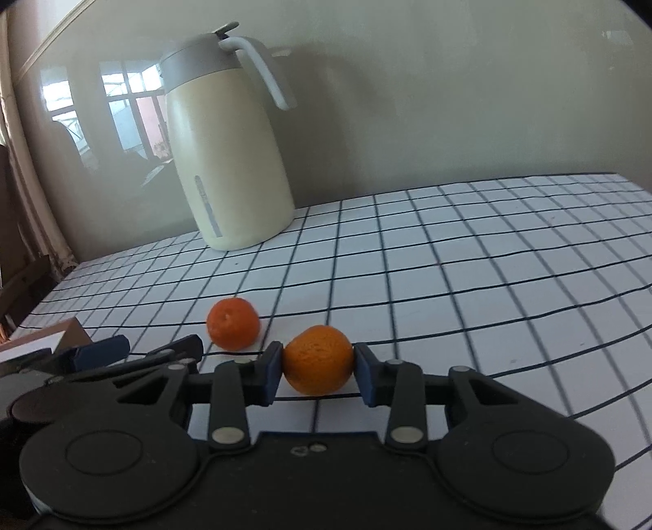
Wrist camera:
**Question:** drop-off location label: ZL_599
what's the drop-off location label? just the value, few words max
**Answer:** ZL_599

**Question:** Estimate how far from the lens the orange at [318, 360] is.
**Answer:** 12.2 cm

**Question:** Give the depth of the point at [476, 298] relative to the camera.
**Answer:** 20.2 cm

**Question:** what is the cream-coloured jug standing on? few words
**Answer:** a white tabletop with a dark grid

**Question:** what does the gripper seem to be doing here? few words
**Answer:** grasping an orange fruit

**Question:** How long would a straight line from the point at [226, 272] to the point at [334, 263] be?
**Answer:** 12.5 cm

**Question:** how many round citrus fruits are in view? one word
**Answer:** Two

